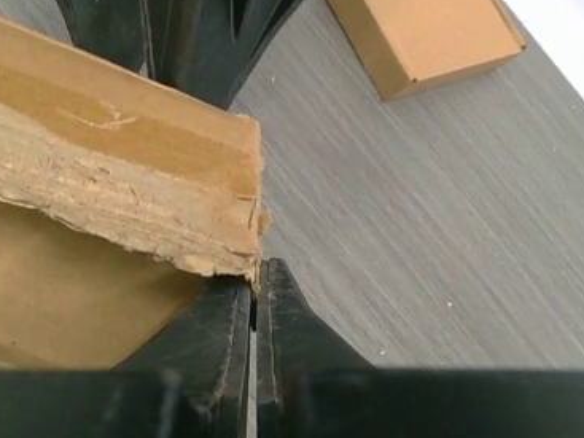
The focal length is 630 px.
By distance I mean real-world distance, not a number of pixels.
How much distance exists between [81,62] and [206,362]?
0.287 ft

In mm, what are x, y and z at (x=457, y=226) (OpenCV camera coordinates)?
(96, 4, 368)

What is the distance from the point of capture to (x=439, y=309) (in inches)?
13.18

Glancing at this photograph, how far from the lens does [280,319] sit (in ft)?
0.331

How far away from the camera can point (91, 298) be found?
0.398 feet

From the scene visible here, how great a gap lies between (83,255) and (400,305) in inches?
8.82

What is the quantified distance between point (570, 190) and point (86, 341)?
405 mm

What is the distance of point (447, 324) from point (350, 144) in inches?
4.31

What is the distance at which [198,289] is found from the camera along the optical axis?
0.419 feet

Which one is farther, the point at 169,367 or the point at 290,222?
the point at 290,222

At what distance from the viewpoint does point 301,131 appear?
0.331 metres

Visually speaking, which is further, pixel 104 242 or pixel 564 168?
pixel 564 168

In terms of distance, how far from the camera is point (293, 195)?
31.2 centimetres

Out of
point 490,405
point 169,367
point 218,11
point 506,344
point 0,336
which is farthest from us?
point 506,344

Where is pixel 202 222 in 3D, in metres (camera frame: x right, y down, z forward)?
(-0.017, 0.001, 0.118)

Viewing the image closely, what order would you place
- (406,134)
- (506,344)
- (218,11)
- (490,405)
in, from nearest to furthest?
(490,405), (218,11), (506,344), (406,134)

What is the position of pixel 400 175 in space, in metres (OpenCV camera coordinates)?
(0.061, -0.025, 0.359)

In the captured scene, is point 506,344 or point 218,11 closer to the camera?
point 218,11

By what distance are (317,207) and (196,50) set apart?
0.579ft

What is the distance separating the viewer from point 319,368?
0.081 meters

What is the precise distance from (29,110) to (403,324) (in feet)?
0.774

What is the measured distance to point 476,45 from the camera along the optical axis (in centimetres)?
40.6

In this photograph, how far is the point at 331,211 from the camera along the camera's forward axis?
32.2 centimetres
